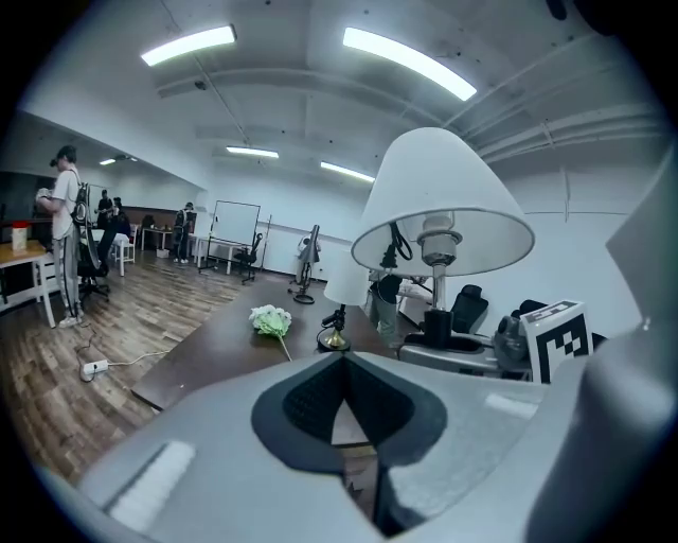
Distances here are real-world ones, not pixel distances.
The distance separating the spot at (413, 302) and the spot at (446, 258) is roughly 3.12 m.
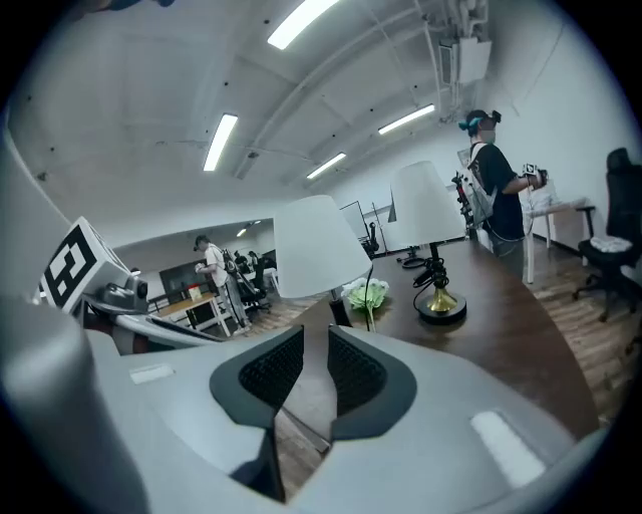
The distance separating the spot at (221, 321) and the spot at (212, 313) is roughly 0.97 m.
